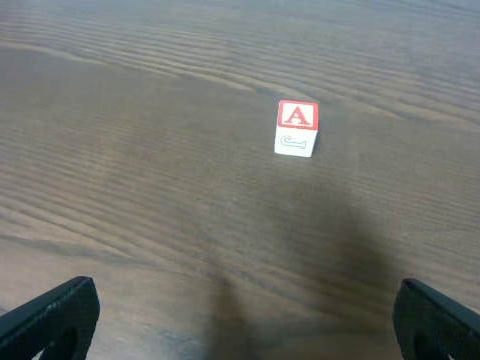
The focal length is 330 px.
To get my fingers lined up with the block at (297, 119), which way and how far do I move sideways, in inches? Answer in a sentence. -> Relative to the jaws, the side-to-side position of the block at (297, 119) is 1.6 inches right.
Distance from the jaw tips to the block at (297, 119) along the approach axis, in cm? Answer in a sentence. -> Projected onto the approach axis, the distance from the fingertips to the block at (297, 119) comes to 16.5 centimetres.
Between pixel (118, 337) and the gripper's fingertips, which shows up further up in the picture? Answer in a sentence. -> The gripper's fingertips are further up in the picture.
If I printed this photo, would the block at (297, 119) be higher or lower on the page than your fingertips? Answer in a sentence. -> In the photo, the block at (297, 119) appears higher than the fingertips.
